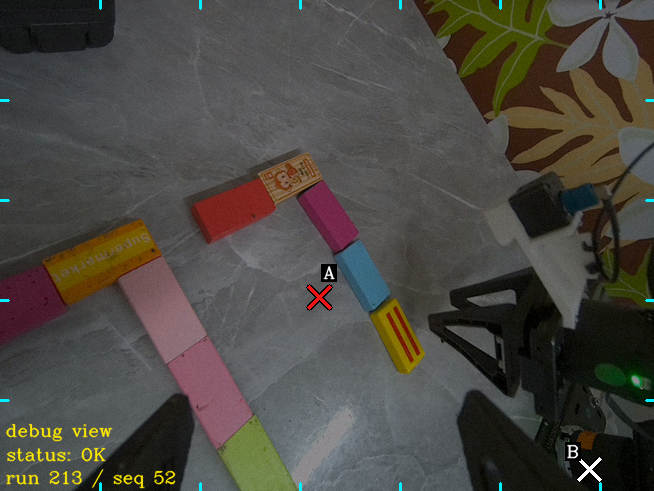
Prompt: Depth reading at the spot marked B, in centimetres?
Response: The spot marked B appears at a camera distance of 35.6 cm.

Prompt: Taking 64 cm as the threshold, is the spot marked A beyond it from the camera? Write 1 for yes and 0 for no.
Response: 0

